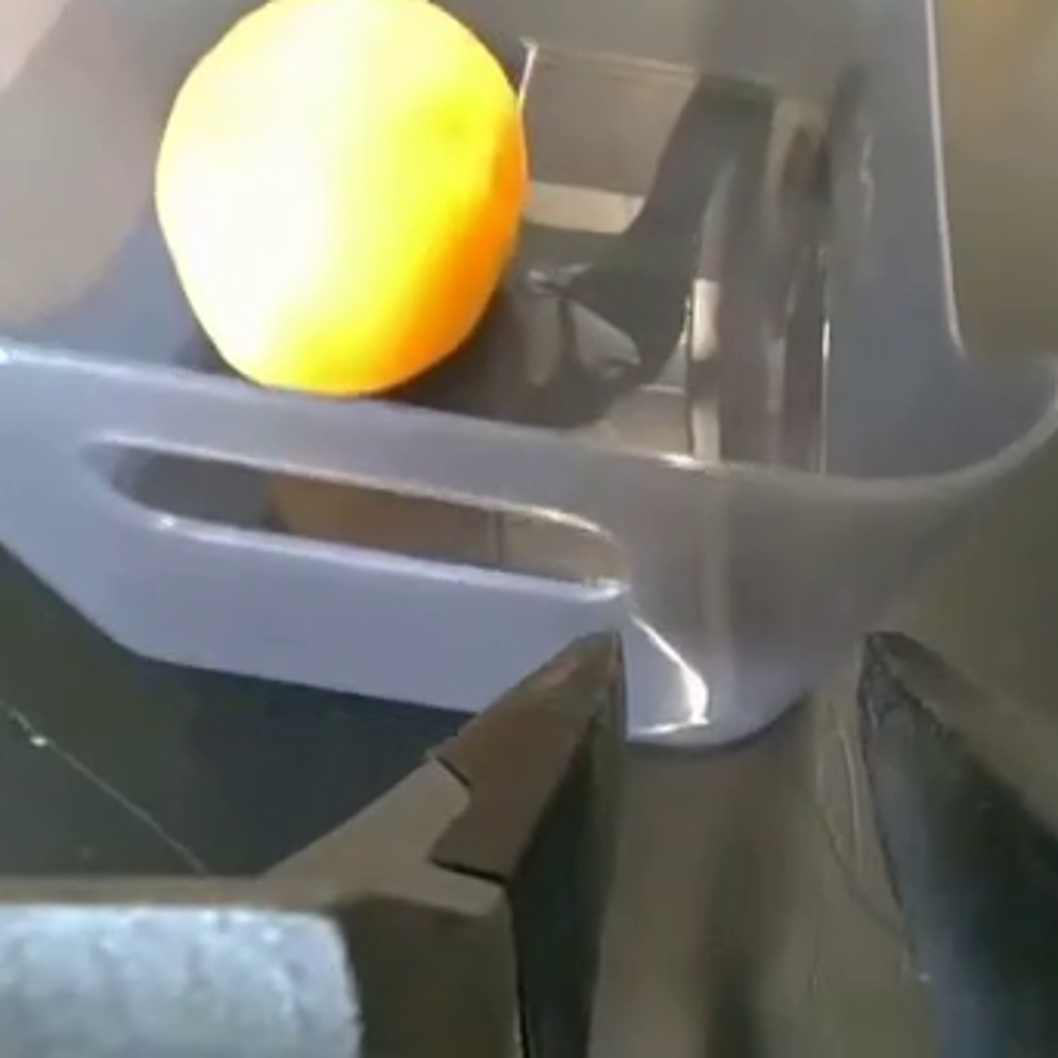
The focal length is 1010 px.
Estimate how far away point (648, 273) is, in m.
0.211
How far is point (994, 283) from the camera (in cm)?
22.7
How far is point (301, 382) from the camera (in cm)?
15.4
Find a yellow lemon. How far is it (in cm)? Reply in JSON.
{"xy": [341, 143], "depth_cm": 14.6}
